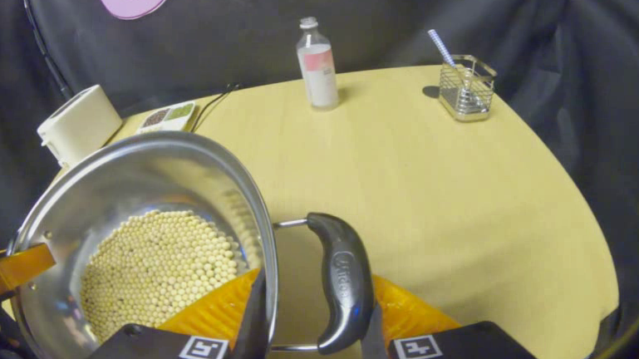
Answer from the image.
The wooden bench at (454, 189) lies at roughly 322 mm from the camera.
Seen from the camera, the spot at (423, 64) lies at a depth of 590 mm.
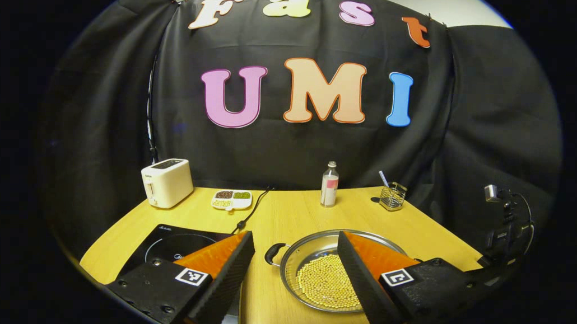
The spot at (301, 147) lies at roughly 727 mm from the camera.
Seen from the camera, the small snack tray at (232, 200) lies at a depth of 604 mm.
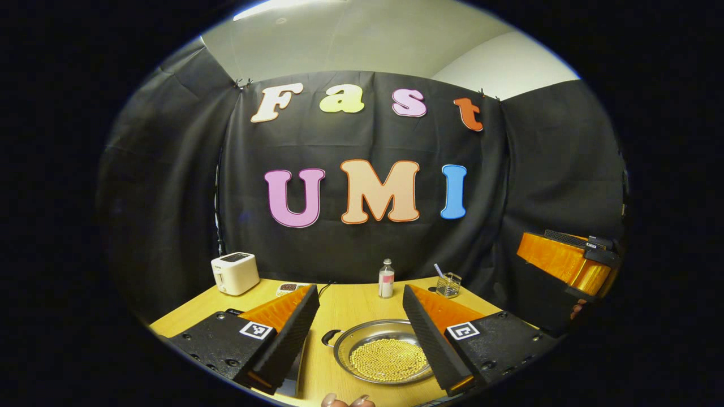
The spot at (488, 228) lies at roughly 730 mm from the camera.
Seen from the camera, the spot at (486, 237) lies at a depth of 731 mm.
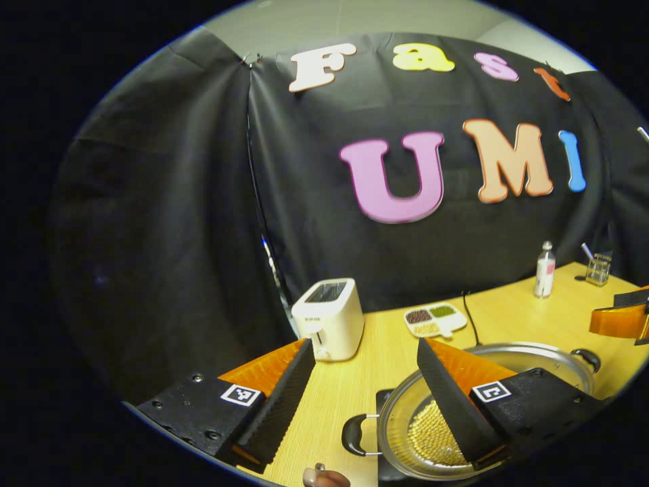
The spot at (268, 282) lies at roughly 650 mm from the camera.
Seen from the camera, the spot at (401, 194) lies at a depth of 582 mm.
